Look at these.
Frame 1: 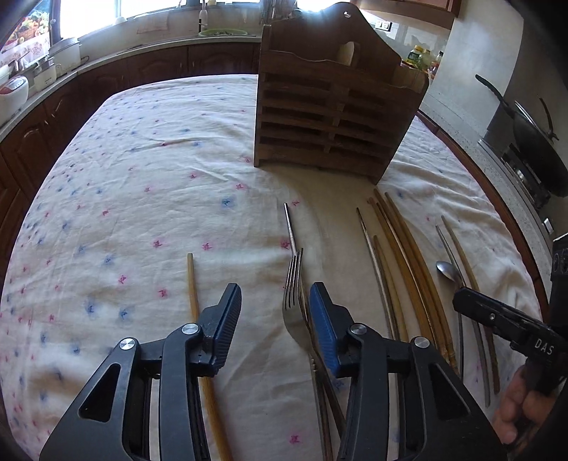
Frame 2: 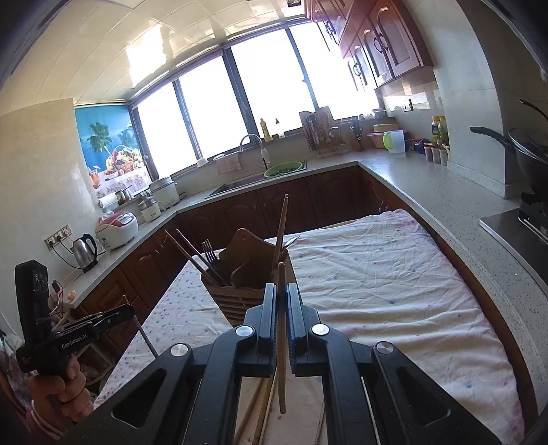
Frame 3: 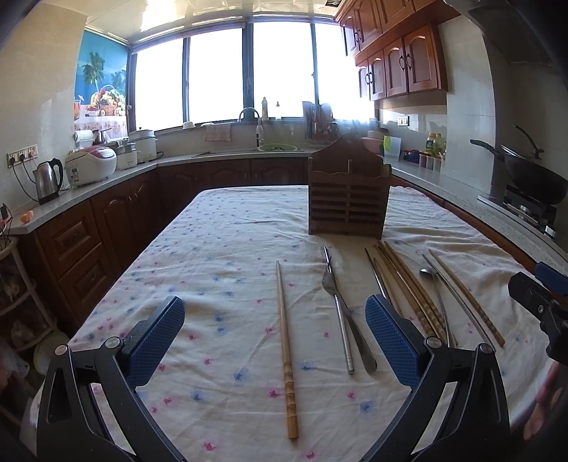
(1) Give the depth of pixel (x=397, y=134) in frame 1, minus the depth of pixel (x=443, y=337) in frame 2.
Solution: -48 millimetres
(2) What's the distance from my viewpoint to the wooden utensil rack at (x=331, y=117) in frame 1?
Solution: About 167 millimetres
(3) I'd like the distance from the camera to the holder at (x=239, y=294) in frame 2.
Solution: About 329 millimetres
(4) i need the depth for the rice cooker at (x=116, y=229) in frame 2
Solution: About 1069 millimetres
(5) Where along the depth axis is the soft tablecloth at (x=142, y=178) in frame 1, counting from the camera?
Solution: About 185 millimetres
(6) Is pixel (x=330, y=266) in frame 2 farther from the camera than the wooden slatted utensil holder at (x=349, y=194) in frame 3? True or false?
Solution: True
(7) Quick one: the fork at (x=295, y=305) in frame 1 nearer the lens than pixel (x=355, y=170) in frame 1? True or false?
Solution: True
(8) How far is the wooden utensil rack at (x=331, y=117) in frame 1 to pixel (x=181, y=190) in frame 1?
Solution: About 146 millimetres
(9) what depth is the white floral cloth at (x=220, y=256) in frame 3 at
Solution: About 334 millimetres
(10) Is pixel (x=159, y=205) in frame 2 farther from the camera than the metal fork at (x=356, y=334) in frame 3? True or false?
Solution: True
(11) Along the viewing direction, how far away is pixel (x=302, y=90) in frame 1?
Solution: About 148 millimetres
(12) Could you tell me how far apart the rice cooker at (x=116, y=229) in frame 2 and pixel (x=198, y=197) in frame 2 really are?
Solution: About 826 millimetres
